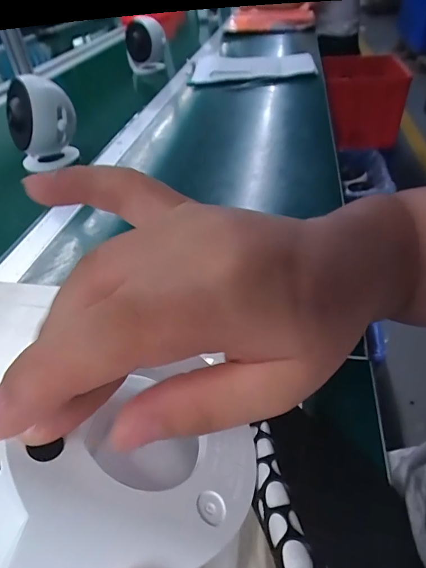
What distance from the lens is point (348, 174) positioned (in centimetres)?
172.8

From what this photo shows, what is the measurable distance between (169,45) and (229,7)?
55.0 centimetres

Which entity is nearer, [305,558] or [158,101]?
[305,558]

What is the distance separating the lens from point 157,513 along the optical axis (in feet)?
0.387

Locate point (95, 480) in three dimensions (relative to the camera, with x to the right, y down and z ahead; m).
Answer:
(-0.036, 0.059, 0.116)

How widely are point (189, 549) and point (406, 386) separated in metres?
1.111

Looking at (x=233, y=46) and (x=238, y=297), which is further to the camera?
(x=233, y=46)

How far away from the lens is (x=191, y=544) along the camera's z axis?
0.117 metres

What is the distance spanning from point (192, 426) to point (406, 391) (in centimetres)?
113.5

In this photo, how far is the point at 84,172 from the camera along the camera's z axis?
0.418 feet

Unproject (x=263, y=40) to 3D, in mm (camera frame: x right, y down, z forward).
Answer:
(223, -1077, 1696)

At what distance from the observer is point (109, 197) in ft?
0.430

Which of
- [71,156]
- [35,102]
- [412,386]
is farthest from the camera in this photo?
[412,386]

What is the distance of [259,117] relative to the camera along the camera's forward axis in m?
0.718

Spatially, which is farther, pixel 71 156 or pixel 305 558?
pixel 71 156

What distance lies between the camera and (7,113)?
581 millimetres

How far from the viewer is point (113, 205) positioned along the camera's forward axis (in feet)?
0.437

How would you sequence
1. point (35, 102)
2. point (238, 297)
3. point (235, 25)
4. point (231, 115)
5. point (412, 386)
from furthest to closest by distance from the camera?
point (235, 25), point (412, 386), point (231, 115), point (35, 102), point (238, 297)

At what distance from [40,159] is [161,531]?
0.648 meters

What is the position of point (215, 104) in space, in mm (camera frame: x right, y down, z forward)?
(5, -371, 791)

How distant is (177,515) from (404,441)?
46.66 inches

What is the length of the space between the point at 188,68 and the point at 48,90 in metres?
0.535

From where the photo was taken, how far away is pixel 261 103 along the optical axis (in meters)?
0.766
